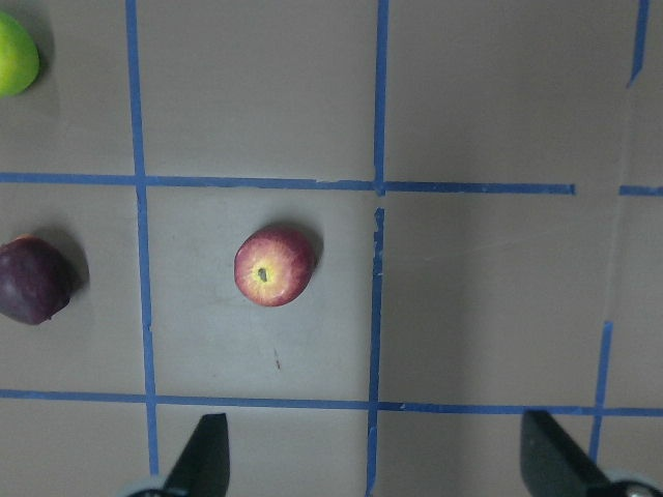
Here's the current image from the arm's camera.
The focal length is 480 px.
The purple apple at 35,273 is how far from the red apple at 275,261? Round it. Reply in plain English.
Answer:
My estimate is 9 inches.
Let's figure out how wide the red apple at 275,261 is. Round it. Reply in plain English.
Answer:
3 inches
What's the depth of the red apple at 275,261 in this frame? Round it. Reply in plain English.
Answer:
That's 17 inches.
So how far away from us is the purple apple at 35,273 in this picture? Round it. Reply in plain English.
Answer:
It's 18 inches away.
